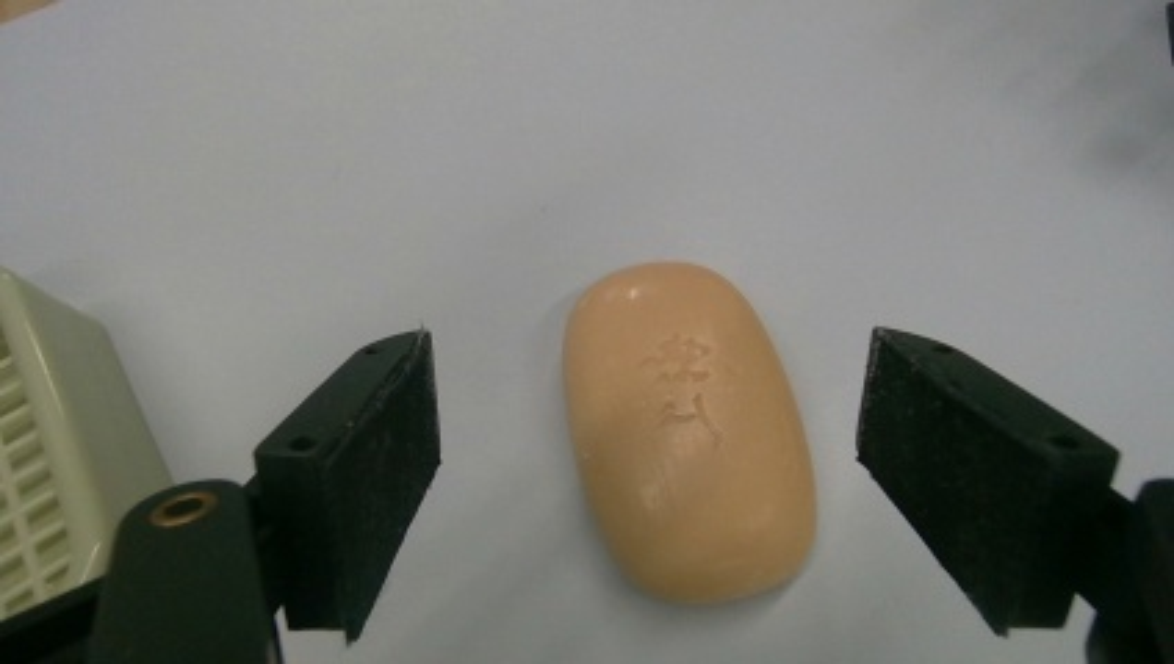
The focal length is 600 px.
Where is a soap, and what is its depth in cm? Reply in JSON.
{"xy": [685, 424], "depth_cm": 14.5}
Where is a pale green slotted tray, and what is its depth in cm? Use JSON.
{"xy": [48, 444], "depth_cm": 14.1}
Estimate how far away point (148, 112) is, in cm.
24.6
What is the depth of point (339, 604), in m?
0.07
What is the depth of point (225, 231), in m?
0.21
